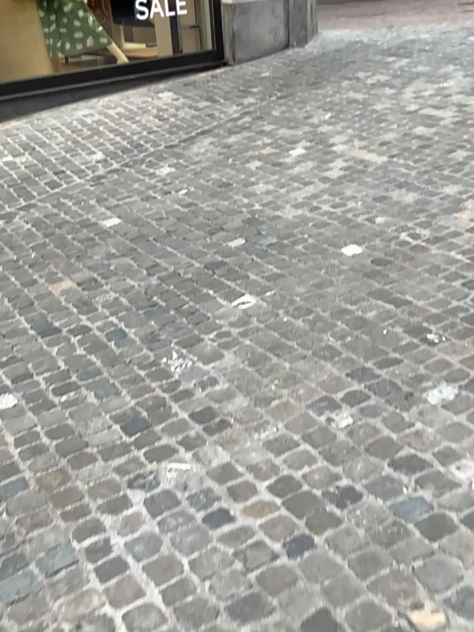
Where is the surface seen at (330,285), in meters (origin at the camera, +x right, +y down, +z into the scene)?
(0.38, -0.12, 3.50)

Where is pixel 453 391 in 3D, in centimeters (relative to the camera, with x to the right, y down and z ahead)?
(66, 23, 262)

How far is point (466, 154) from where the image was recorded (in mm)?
4792

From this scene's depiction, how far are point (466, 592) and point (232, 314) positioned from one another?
1720 millimetres

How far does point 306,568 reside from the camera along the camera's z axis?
203cm

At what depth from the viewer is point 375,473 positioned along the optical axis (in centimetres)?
231

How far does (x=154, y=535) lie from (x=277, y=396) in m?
0.71

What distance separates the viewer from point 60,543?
7.46ft

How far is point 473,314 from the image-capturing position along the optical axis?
10.1 ft

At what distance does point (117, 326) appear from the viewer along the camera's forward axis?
346 centimetres

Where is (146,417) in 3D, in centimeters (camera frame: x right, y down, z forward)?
(-29, 32, 279)

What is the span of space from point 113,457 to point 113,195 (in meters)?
2.70

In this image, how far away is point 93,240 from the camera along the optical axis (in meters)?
4.42

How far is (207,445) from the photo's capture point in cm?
258

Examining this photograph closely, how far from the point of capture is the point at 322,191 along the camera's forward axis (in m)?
4.58
